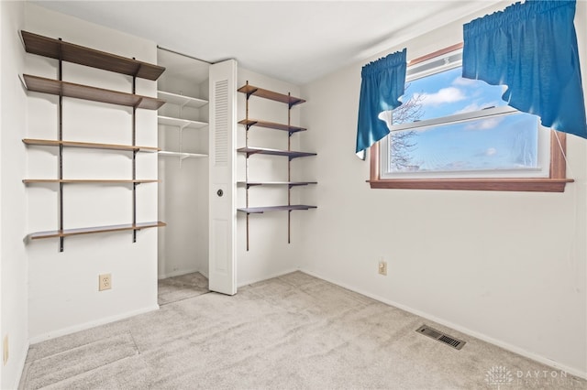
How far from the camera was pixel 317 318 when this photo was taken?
243 cm

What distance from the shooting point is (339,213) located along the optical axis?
321cm

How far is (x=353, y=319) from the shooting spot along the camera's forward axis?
7.88 feet

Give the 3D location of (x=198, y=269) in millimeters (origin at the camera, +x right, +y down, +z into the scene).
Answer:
(-1231, 969, 3734)

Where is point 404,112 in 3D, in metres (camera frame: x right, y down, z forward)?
(1.03, -0.77, 2.68)

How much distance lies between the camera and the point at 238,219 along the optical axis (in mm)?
3242

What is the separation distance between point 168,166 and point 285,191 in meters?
1.45

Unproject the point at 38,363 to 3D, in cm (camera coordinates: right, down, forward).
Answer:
(-161, 106, 181)

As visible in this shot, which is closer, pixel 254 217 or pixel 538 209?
pixel 538 209

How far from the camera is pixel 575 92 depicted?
164cm

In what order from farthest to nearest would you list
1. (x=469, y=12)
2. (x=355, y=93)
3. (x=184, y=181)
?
(x=184, y=181), (x=355, y=93), (x=469, y=12)

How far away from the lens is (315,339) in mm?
2105

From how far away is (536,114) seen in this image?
1765 mm

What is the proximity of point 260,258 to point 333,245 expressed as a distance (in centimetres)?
87

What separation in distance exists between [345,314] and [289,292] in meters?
0.70

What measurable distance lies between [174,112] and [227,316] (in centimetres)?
243

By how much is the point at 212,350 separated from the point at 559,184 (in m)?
2.45

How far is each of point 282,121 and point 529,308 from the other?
2.90 m

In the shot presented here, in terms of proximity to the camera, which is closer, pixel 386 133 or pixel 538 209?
pixel 538 209

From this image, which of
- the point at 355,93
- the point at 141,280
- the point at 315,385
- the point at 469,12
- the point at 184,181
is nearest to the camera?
the point at 315,385

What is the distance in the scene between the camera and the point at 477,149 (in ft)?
7.19

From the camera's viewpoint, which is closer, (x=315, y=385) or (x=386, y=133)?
(x=315, y=385)

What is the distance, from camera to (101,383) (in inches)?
64.9
